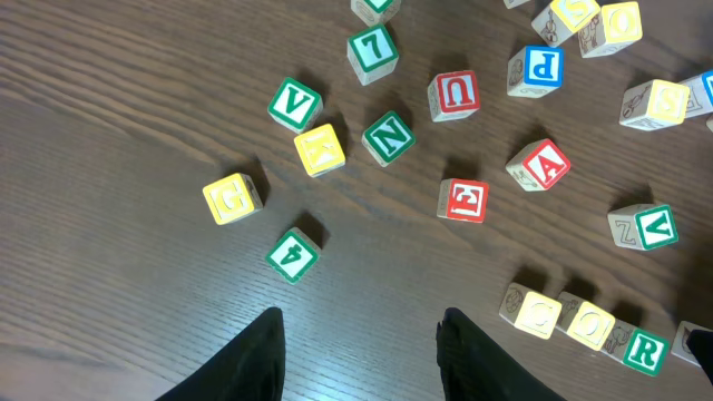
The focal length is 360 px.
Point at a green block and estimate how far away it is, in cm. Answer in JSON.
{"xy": [644, 357], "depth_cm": 27.6}
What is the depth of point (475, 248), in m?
0.302
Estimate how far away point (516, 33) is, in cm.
30.4
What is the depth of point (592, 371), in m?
0.305
